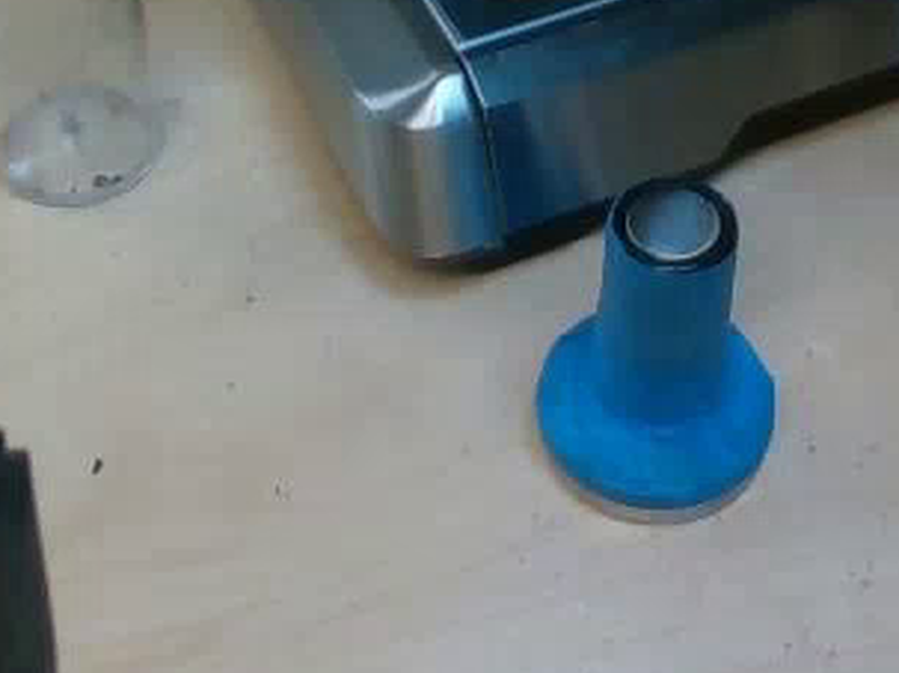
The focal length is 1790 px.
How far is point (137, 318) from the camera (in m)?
0.41
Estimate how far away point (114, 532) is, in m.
0.38
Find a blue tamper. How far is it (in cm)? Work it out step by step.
Position in the image: (660, 366)
Edge pixels: (550, 349), (755, 349)
Size in pixels = 755 - 550 = 205 px
Real size ~ 4.4 cm
Distance = focal length * real size / size in pixels = 1790 * 4.4 / 205 = 38.4 cm
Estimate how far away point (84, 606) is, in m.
0.37
